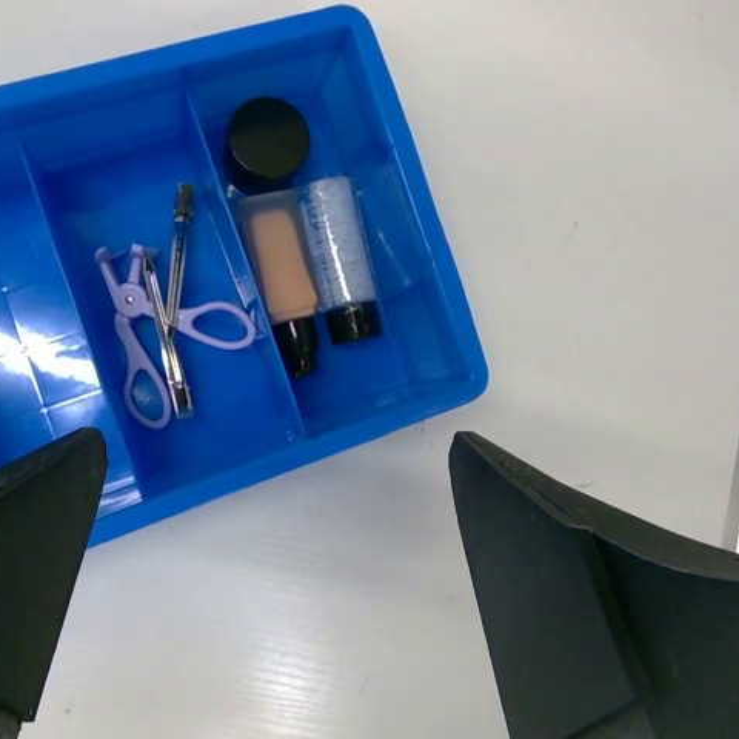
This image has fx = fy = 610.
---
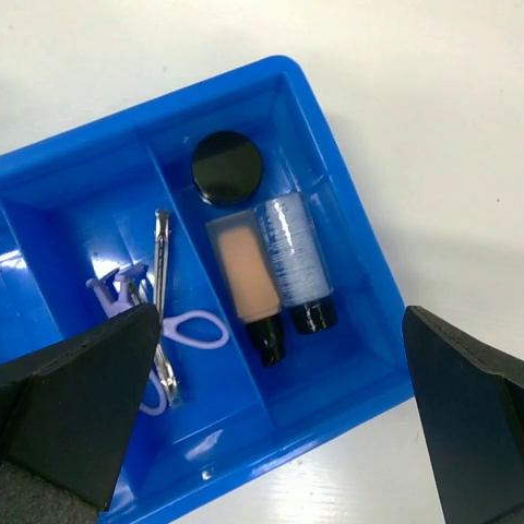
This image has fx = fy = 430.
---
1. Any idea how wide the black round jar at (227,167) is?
43 mm.
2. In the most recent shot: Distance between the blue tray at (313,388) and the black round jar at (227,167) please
154 mm.
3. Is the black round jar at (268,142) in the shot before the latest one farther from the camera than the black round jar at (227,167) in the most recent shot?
Yes.
